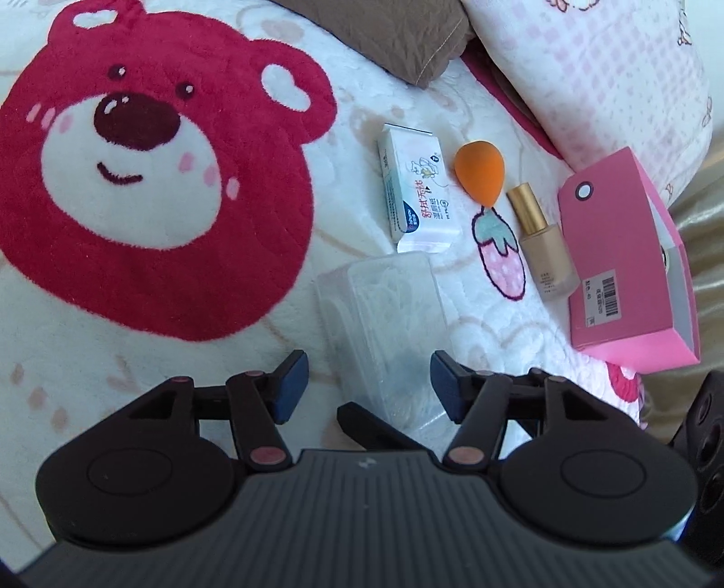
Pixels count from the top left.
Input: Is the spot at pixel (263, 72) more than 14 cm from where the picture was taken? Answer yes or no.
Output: Yes.
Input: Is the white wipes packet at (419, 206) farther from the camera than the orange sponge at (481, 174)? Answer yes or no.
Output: No.
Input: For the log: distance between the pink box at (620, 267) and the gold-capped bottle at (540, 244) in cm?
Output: It comes to 8.8 cm.
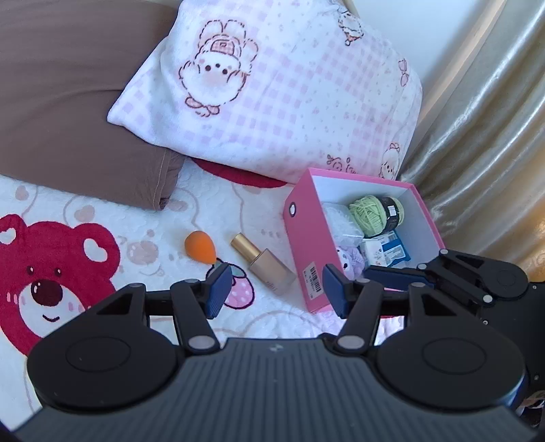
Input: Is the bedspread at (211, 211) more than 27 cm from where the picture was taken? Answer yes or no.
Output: Yes.
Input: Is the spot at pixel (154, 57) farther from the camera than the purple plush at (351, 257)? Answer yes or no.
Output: No.
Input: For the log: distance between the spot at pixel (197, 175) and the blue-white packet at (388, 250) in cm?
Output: It comes to 39.7 cm.
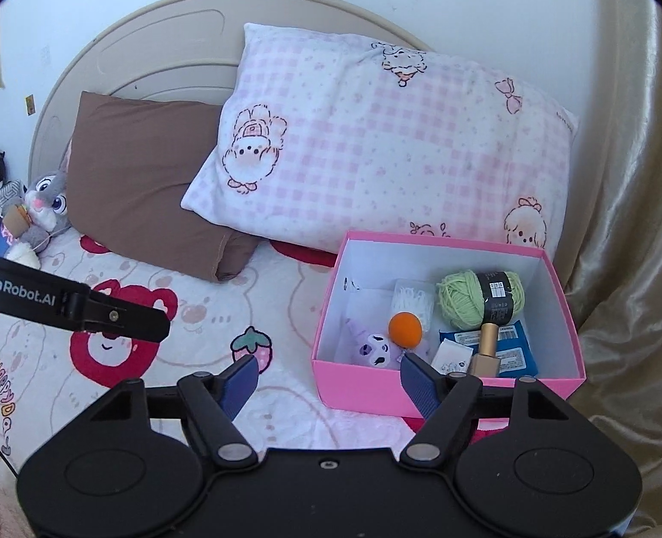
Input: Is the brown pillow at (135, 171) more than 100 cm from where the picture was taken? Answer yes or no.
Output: No.
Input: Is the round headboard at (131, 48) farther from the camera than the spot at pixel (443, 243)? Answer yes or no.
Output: Yes.
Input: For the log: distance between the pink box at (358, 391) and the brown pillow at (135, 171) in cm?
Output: It comes to 59.7 cm.
